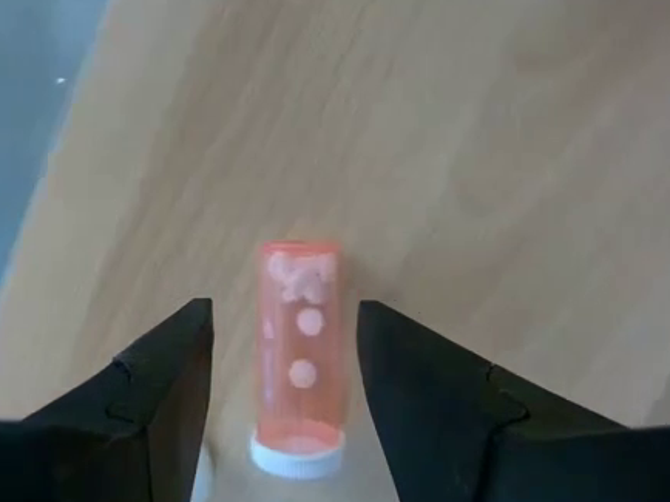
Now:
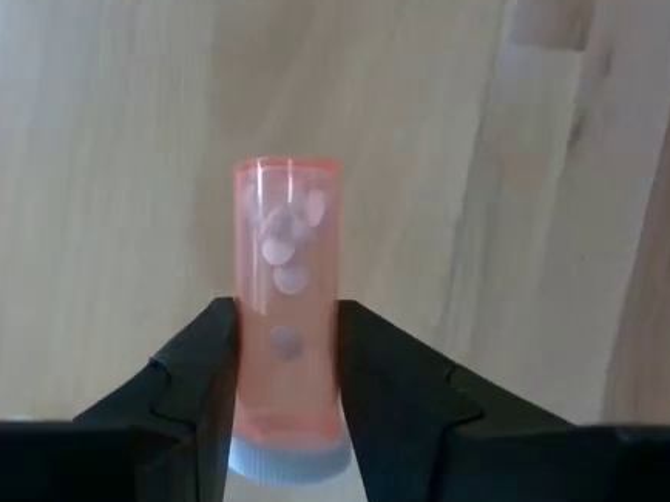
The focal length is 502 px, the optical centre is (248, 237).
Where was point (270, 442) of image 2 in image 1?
moved
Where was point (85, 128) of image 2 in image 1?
[297, 156]
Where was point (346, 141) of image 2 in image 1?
[582, 255]
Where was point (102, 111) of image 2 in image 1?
[322, 144]
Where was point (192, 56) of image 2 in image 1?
[443, 117]
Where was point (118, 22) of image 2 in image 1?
[370, 54]
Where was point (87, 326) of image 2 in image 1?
[233, 360]
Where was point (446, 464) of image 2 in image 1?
on the gripper
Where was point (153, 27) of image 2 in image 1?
[409, 72]
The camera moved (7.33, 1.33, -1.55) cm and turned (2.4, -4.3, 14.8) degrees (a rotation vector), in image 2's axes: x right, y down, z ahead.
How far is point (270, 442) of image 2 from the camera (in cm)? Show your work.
In image 1: it moved, so can't triangulate
Depth by eye ≈ 9.9 cm
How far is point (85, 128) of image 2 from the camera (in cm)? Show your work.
In image 1: (297, 156)
Lens distortion: small
Without the rotation = (297, 156) rotated by (-2.4, 4.3, -14.8) degrees = (315, 162)
Shift in x = 315 - 85 = 230 px
Pixels from centre = 315 - 248 = 67 px
Depth = (focal length · move right - pixels from centre · move ahead) / shift = (502 · 7.33 - 67 · (-1.55)) / 230 = (3679.66 - (-103.85)) / 230 = 3783.51 / 230 = 16.5 cm
